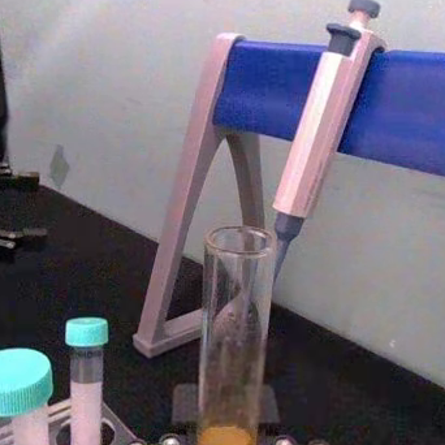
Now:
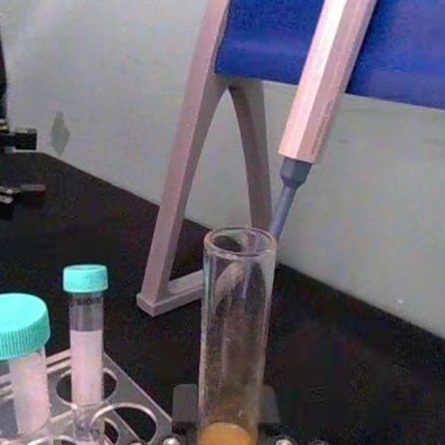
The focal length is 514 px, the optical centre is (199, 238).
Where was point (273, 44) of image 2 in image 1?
[269, 101]
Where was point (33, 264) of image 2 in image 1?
[31, 302]
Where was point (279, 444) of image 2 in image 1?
on the gripper
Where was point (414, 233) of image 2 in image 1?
[404, 279]
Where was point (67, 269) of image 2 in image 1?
[69, 323]
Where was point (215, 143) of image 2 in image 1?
[212, 185]
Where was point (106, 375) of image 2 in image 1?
[104, 425]
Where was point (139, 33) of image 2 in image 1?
[140, 76]
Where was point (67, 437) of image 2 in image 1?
out of view
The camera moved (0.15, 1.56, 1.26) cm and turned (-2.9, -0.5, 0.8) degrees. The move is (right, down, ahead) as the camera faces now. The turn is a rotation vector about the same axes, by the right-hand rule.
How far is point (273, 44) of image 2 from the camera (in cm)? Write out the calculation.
In image 1: (269, 101)
Lens distortion: small
With the camera's turn undone = (269, 101) rotated by (2.9, 0.5, -0.8) degrees = (273, 72)
Disparity in y = 72 - 44 = 28 px
Pixels from centre = 72 - 238 = -166 px
Depth = (focal length * move down - pixels from centre * move ahead) / disparity = (514 * 1.56 - (-166) * 1.26) / 28 = (801.84 - (-209.16)) / 28 = 1011 / 28 = 36.1 cm
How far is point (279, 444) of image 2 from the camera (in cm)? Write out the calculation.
In image 1: it moves with the camera, so can't triangulate
Depth by eye ≈ 13.6 cm
